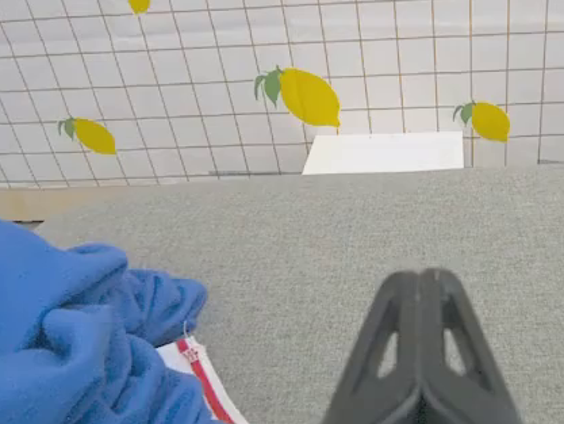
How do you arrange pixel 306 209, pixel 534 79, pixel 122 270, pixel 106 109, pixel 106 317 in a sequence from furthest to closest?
pixel 106 109
pixel 534 79
pixel 306 209
pixel 122 270
pixel 106 317

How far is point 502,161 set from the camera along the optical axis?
2.922 feet

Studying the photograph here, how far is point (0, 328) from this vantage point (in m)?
0.24

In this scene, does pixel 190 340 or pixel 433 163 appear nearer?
pixel 190 340

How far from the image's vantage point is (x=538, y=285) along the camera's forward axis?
31.0 cm

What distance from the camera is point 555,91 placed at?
820 millimetres

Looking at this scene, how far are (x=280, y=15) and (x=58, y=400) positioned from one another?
70.5 centimetres

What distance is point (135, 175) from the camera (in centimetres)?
102.3

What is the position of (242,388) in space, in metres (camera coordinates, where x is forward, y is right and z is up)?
(0.293, -0.017, -0.076)

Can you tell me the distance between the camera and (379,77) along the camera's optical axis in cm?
86.3

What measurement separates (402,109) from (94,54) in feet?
1.34

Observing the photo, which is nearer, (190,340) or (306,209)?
(190,340)

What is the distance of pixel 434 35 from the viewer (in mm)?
816

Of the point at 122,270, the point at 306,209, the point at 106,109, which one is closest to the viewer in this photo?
the point at 122,270

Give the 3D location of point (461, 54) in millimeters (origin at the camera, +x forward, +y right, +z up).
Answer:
(822, 224, 198)

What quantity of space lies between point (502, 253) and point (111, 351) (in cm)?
19.7

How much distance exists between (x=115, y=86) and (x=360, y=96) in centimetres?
33.0

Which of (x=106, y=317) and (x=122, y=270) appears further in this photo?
(x=122, y=270)

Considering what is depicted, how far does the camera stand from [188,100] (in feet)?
3.08

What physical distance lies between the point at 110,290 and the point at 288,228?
0.14 meters

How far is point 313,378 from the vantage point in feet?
0.94

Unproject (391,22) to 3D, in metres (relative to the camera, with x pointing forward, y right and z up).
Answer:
(0.821, 0.134, 0.233)

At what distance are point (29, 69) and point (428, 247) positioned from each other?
767mm
